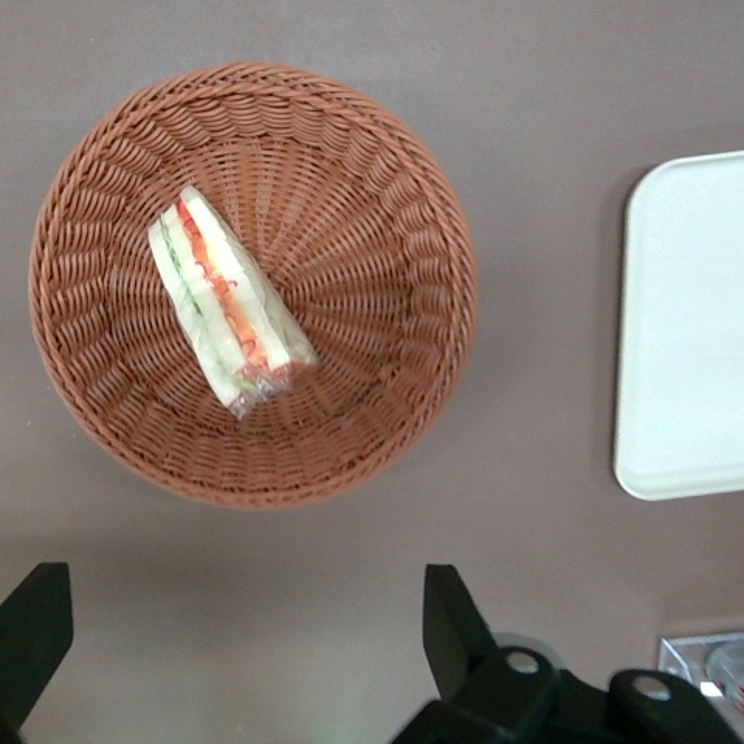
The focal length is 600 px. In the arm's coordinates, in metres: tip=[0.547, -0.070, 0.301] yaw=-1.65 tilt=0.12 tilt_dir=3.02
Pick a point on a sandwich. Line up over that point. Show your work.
Sandwich: pixel (227, 303)
Going straight down, the gripper lands at: (274, 385)
Error right in the picture ~ -0.028 m
Error up in the picture ~ 0.041 m
Picture right, in the arm's axes = (cos(yaw), sin(yaw)) = (cos(-1.65), sin(-1.65)) = (-0.079, -0.997)
Picture up, in the arm's axes = (-sin(yaw), cos(yaw)) = (0.997, -0.079)
Move = error right * picture right + error up * picture up = -0.028 * (-0.079, -0.997) + 0.041 * (0.997, -0.079) = (0.043, 0.025) m
New position = tip + move = (0.547, -0.070) + (0.043, 0.025) = (0.590, -0.045) m
Length of the move = sqrt(0.043**2 + 0.025**2) = 0.050 m
Lined up before moving (within 0.02 m)? 0.050 >= 0.02, so no
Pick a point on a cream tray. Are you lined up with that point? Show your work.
Cream tray: pixel (712, 326)
Going straight down, the gripper lands at: (274, 385)
Error right in the picture ~ 0.329 m
Error up in the picture ~ 0.003 m
Picture right, in the arm's axes = (cos(yaw), sin(yaw)) = (cos(-1.65), sin(-1.65)) = (-0.079, -0.997)
Picture up, in the arm's axes = (-sin(yaw), cos(yaw)) = (0.997, -0.079)
Move = error right * picture right + error up * picture up = 0.329 * (-0.079, -0.997) + 0.003 * (0.997, -0.079) = (-0.023, -0.328) m
New position = tip + move = (0.547, -0.070) + (-0.023, -0.328) = (0.524, -0.398) m
Length of the move = sqrt((-0.023)**2 + (-0.328)**2) = 0.329 m
Lined up (within 0.02 m)? 0.329 >= 0.02, so no
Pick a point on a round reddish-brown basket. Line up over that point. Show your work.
Round reddish-brown basket: pixel (400, 372)
Going straight down, the gripper lands at: (274, 385)
Error right in the picture ~ 0.088 m
Error up in the picture ~ -0.024 m (measured parallel to the ground, though from here the point appears above the landing spot)
Picture right, in the arm's axes = (cos(yaw), sin(yaw)) = (cos(-1.65), sin(-1.65)) = (-0.079, -0.997)
Picture up, in the arm's axes = (-sin(yaw), cos(yaw)) = (0.997, -0.079)
Move = error right * picture right + error up * picture up = 0.088 * (-0.079, -0.997) + (-0.024) * (0.997, -0.079) = (-0.031, -0.086) m
New position = tip + move = (0.547, -0.070) + (-0.031, -0.086) = (0.516, -0.156) m
Length of the move = sqrt((-0.031)**2 + (-0.086)**2) = 0.091 m
Lined up before moving (within 0.02 m)? 0.091 >= 0.02, so no
